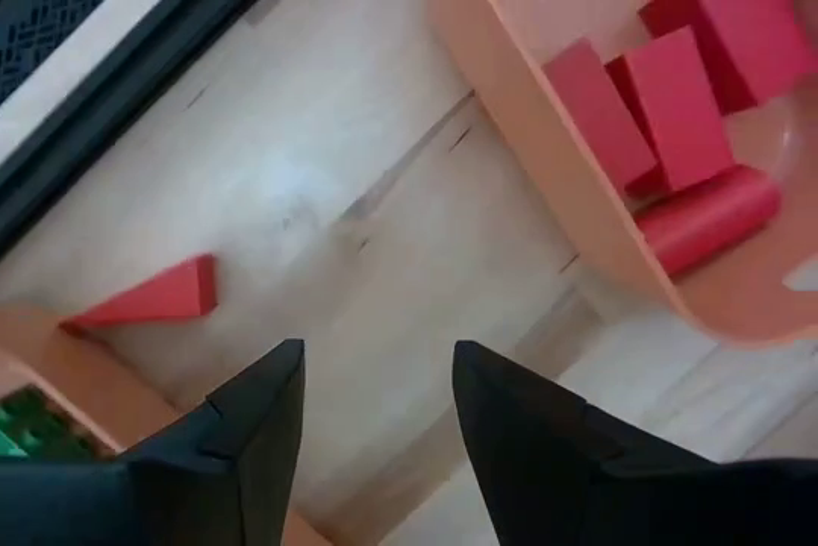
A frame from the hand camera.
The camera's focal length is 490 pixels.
Prompt: Which way, and how far, should the hand shift sideways to be centered on the red wedge-shaped block seen at (173, 296) in cm? A rough figure will do.
Response: left 8

Prompt: How far above or below the gripper's pointing line does the orange bin seen at (503, 35) sit in the in-hand camera in cm? A rough figure will do.
Response: up 7

Prompt: Along the direction of approach, how far does the red wedge-shaped block seen at (173, 296) lie ahead of the tips in cm? A rough figure will do. Just the number.
Response: 9

Prompt: Where does the orange bin seen at (503, 35) sit laterally compared with the fingertips in cm? A rough figure will do.
Response: right 4

Prompt: Robot, how far forward along the gripper's pointing direction is the orange bin seen at (503, 35) from your fingertips in cm? A rough figure will do. Just the number.
Response: 8

